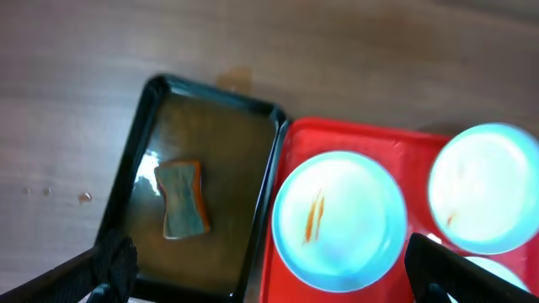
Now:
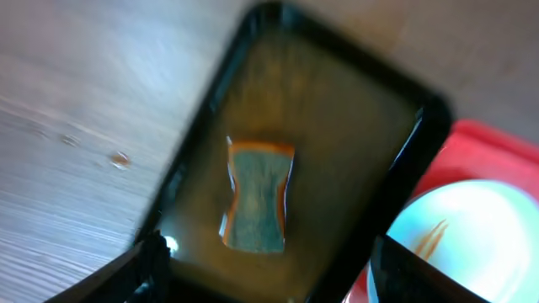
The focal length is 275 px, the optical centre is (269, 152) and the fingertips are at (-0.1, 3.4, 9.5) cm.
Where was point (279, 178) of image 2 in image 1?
[189, 178]
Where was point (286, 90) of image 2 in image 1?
[188, 126]
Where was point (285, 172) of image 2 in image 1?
[193, 173]
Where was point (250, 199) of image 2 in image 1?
[172, 197]
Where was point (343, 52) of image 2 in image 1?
[218, 97]
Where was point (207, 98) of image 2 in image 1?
[131, 141]
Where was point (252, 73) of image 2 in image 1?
[163, 121]
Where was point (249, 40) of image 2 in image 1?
[155, 103]
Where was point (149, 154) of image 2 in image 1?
[104, 189]
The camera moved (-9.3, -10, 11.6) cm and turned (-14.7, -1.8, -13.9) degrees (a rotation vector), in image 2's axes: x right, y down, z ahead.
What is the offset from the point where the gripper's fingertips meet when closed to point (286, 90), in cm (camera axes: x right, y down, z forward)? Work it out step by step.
In image 1: (188, 126)
Lens distortion: small
Without the rotation = (188, 126) rotated by (14.7, 1.8, 13.9) degrees = (210, 33)
Parallax in x = 210 - 286 = -76 px
Pixels from centre = 210 - 269 = -59 px
Depth = (focal length · move right - pixels from centre · move ahead) / parallax = (275 · (-9.3) - (-59) · 11.6) / (-76) = (-2557.5 - (-684.4)) / (-76) = -1873.1 / (-76) = 24.6 cm
Right of the camera = (x - centre x) · depth / focal length = (286 - 269) · 24.6 / 275 = 1.5 cm
Down from the camera = (y - centre y) · depth / focal length = (90 - 152) · 24.6 / 275 = -5.5 cm
From the fingertips = (right, down, depth) - fingertips = (1.5, -5.5, 24.6) - (-0.1, 3.4, 9.5) = (1.6, -8.9, 15.1) cm
Is that point where the fingertips would close? no
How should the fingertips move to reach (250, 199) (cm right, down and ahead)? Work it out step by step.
In image 1: (172, 197)
Lens distortion: small
Without the rotation = (172, 197) rotated by (14.7, 1.8, 13.9) degrees = (182, 103)
Parallax in y = 103 - 199 = -96 px
Pixels from centre = 103 - 152 = -49 px
Depth = (focal length · move down - pixels from centre · move ahead) / parallax = (275 · (-10) - (-49) · 11.6) / (-96) = (-2750 - (-568.4)) / (-96) = -2181.6 / (-96) = 22.7 cm
Right of the camera = (x - centre x) · depth / focal length = (250 - 269) · 22.7 / 275 = -1.6 cm
Down from the camera = (y - centre y) · depth / focal length = (199 - 152) · 22.7 / 275 = 3.9 cm
From the fingertips = (right, down, depth) - fingertips = (-1.6, 3.9, 22.7) - (-0.1, 3.4, 9.5) = (-1.5, 0.5, 13.2) cm
Is that point where the fingertips would close? no
